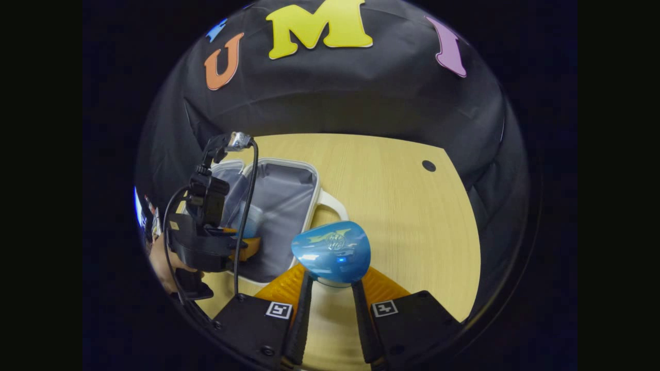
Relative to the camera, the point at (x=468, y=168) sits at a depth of 64.0 centimeters.
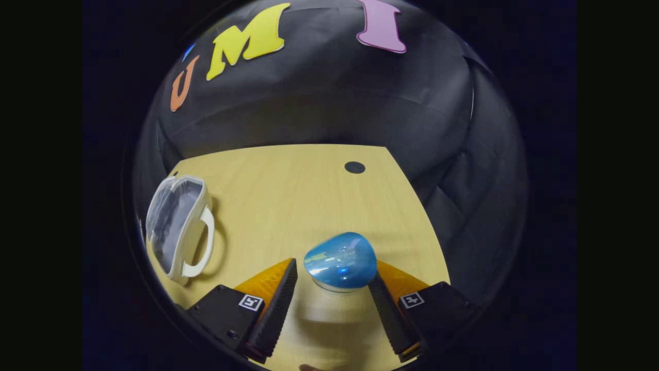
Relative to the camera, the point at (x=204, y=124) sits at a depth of 48.5 centimeters.
